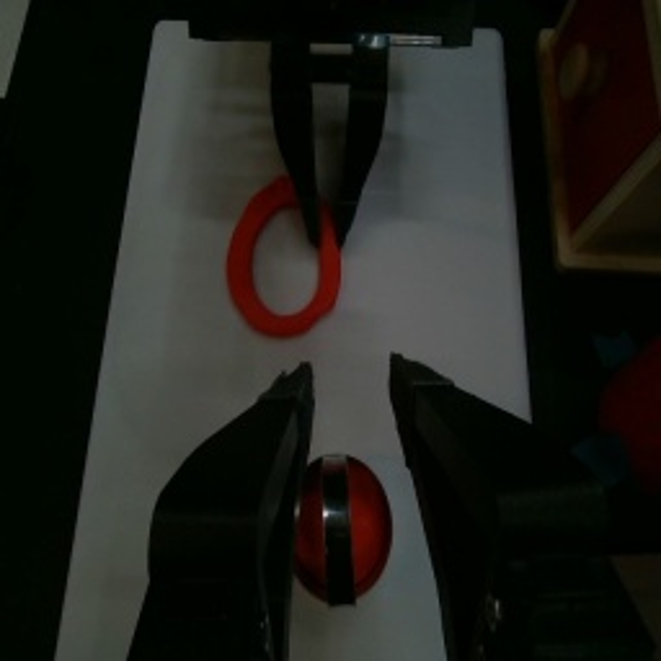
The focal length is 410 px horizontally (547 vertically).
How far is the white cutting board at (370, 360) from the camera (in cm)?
24.2
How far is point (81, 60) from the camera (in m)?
0.28
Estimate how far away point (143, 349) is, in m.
0.24
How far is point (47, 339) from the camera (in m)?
0.24
